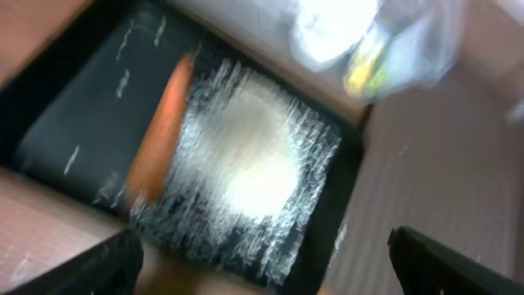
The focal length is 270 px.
Counting only the direction the gripper points, the carrot is ahead of the jaw tips by 12.6 cm.
The lateral correction needed for the carrot is to the left.
